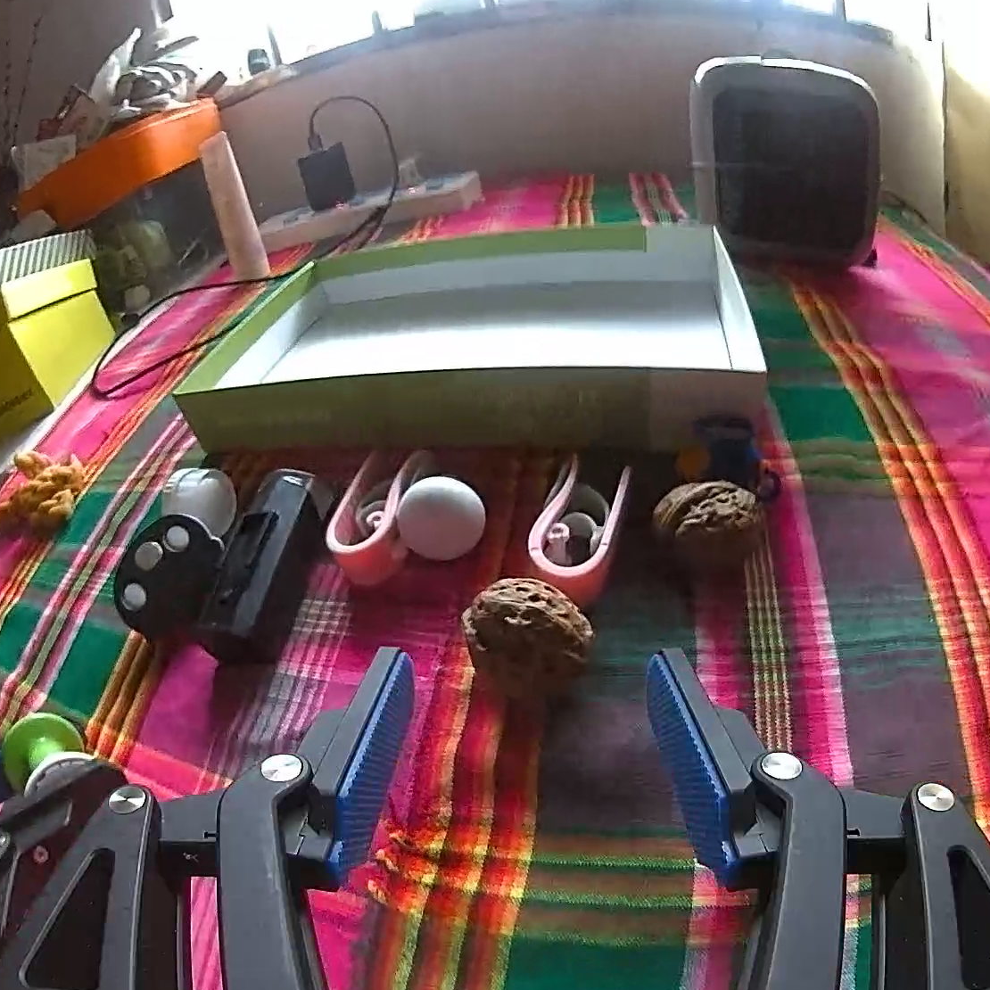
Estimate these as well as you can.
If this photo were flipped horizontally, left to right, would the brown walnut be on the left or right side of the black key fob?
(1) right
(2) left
(2) left

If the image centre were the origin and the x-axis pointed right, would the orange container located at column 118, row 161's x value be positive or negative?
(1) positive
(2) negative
(2) negative

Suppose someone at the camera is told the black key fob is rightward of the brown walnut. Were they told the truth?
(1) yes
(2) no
(2) no

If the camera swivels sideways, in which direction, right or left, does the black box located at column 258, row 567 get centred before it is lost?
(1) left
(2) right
(1) left

